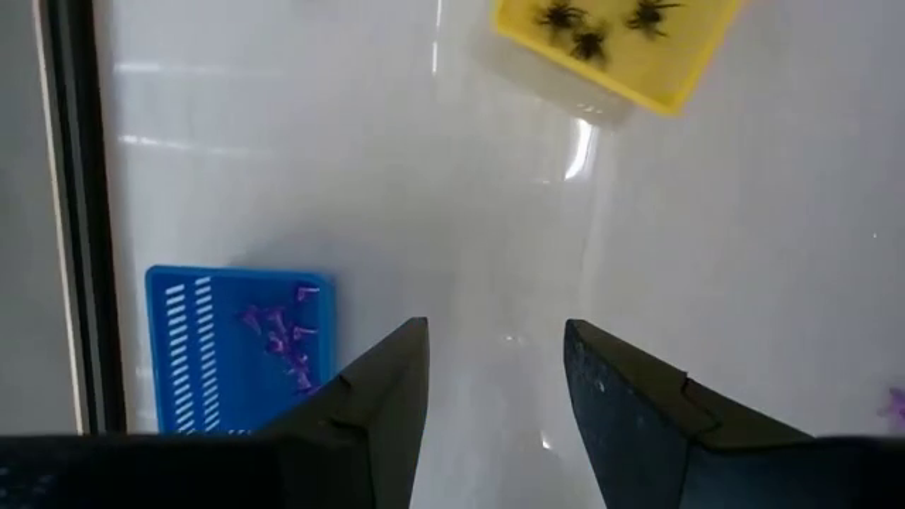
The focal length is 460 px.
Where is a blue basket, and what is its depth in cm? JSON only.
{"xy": [228, 383], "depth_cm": 34.5}
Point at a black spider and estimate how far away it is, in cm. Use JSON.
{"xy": [645, 20], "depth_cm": 28.3}
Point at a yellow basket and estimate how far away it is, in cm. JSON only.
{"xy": [652, 68], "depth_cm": 28.6}
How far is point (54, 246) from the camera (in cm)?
33.2
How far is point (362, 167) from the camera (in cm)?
31.5
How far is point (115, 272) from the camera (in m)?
0.340
